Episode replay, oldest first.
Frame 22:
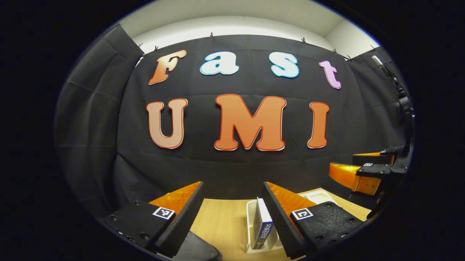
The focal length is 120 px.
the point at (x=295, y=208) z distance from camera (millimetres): 67
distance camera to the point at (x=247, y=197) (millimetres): 562
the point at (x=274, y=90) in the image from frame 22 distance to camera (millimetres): 537
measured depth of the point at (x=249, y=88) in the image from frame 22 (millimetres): 541
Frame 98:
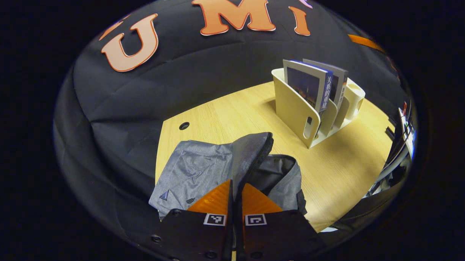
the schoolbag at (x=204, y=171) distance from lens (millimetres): 298
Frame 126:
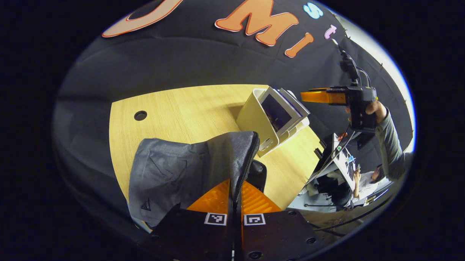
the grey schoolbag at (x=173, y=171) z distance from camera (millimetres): 293
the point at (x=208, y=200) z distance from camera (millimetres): 88
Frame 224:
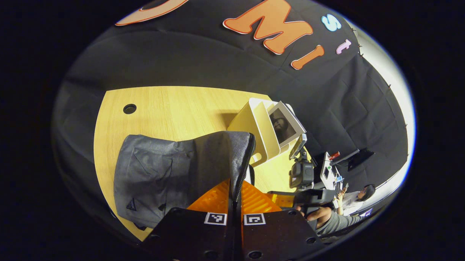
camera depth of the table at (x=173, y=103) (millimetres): 460
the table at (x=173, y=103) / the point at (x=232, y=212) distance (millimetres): 502
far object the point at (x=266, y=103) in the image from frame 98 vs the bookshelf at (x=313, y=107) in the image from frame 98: point at (x=266, y=103) in the image from frame 98
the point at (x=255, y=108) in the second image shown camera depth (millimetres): 511
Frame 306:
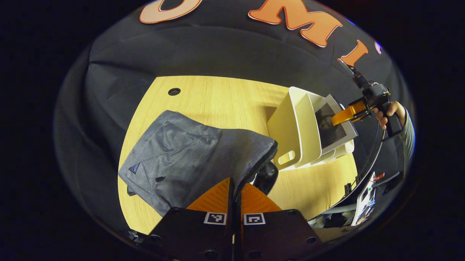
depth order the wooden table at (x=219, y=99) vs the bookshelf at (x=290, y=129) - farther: wooden table
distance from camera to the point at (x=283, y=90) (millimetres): 616
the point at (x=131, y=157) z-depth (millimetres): 247
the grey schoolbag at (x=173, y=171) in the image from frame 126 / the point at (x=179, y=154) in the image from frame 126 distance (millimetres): 63
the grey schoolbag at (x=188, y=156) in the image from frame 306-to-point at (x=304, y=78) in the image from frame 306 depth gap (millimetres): 251
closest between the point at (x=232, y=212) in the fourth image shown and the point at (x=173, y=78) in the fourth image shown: point at (x=232, y=212) in the fourth image shown
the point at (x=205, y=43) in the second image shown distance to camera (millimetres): 374
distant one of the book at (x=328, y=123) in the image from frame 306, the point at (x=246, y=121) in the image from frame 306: point at (x=246, y=121) in the image from frame 306
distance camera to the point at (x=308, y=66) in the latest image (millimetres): 460
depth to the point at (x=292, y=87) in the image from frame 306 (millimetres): 326
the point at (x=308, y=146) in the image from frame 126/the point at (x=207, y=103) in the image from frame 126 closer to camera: point at (x=207, y=103) in the image from frame 126
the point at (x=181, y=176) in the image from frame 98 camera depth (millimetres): 290
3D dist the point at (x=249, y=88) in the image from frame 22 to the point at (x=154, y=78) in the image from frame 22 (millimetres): 565
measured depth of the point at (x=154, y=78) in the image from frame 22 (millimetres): 554
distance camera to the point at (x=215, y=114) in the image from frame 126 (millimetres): 536
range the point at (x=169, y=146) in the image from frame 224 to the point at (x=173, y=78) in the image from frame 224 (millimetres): 354
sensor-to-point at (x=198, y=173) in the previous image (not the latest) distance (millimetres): 285
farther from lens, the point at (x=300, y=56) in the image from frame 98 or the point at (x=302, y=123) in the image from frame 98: point at (x=300, y=56) in the image from frame 98
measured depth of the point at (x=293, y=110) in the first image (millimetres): 542
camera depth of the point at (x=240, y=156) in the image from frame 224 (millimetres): 140
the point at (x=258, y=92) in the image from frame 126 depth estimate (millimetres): 458
